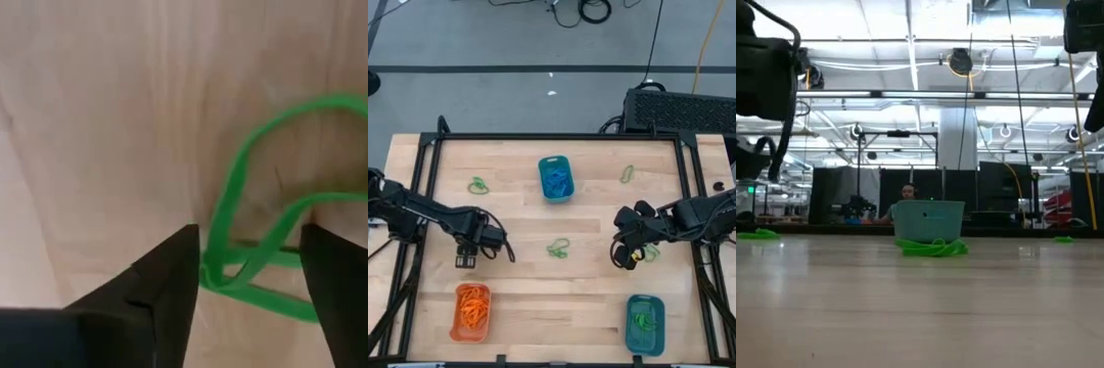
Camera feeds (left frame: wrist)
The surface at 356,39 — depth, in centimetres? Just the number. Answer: 7.0
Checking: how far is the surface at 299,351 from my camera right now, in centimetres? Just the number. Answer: 12.5
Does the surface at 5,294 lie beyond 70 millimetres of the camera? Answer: yes
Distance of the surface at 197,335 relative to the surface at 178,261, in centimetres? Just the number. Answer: 7.3
